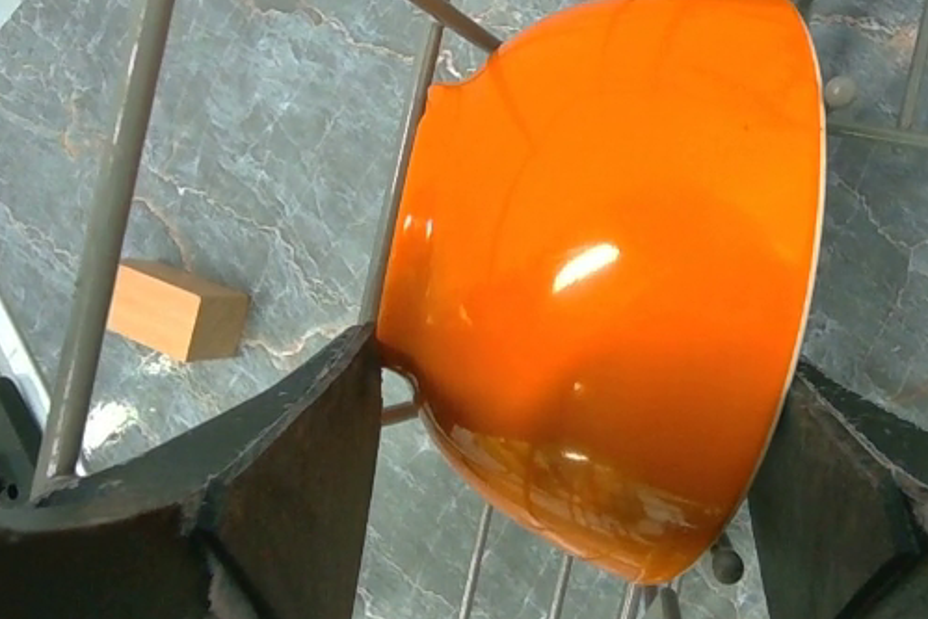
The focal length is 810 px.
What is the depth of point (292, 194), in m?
0.295
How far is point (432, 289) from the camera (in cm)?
12.8
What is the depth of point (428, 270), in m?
0.128
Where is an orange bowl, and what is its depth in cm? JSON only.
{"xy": [594, 309], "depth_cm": 11.5}
